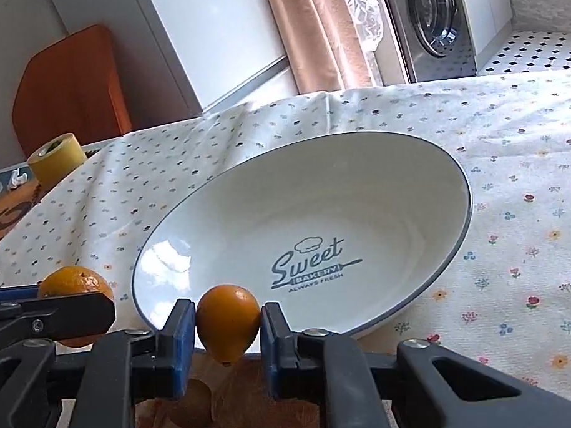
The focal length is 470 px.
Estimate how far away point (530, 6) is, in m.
2.087
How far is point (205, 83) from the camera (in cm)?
110.6
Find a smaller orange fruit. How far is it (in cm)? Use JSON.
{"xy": [229, 312], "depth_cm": 13.0}
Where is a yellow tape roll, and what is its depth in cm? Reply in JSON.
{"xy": [62, 155], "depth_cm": 60.8}
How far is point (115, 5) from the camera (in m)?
1.085
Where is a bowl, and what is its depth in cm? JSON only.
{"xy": [336, 228], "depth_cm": 30.2}
